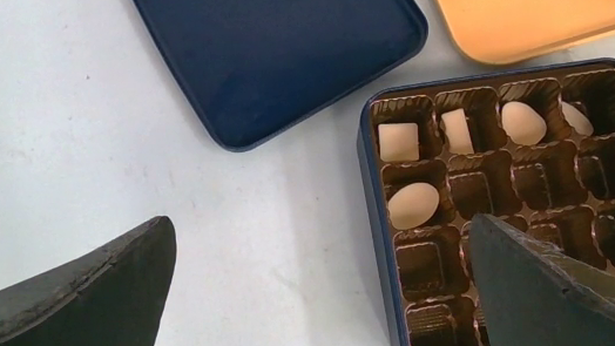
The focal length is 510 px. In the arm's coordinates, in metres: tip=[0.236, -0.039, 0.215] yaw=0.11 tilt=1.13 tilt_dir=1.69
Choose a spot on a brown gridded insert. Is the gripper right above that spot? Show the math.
Brown gridded insert: pixel (579, 189)
Where the gripper would land: (330, 263)
Gap right in the image ~ 0.161 m
Gap up in the image ~ 0.045 m
Image right, in the arm's axes = (cos(yaw), sin(yaw)) = (cos(0.11), sin(0.11)) = (0.994, 0.110)
Image up, in the arm's axes = (-sin(yaw), cos(yaw)) = (-0.110, 0.994)
Move = gap right * image right + gap up * image up = 0.161 * (0.994, 0.110) + 0.045 * (-0.110, 0.994) = (0.155, 0.062) m
Goal = tip + move = (0.236, -0.039) + (0.155, 0.062) = (0.391, 0.023) m
Length of the move = sqrt(0.155**2 + 0.062**2) = 0.167 m
Lined up (within 0.02 m)? 0.167 >= 0.02, so no
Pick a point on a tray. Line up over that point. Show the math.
Tray: pixel (282, 15)
Where the gripper would land: (330, 263)
Gap right in the image ~ -0.038 m
Gap up in the image ~ 0.192 m
Image right, in the arm's axes = (cos(yaw), sin(yaw)) = (cos(0.11), sin(0.11)) = (0.994, 0.110)
Image up, in the arm's axes = (-sin(yaw), cos(yaw)) = (-0.110, 0.994)
Move = gap right * image right + gap up * image up = -0.038 * (0.994, 0.110) + 0.192 * (-0.110, 0.994) = (-0.059, 0.187) m
Goal = tip + move = (0.236, -0.039) + (-0.059, 0.187) = (0.177, 0.148) m
Length of the move = sqrt((-0.059)**2 + 0.187**2) = 0.196 m
Lined up already (within 0.02 m)? 0.196 >= 0.02, so no
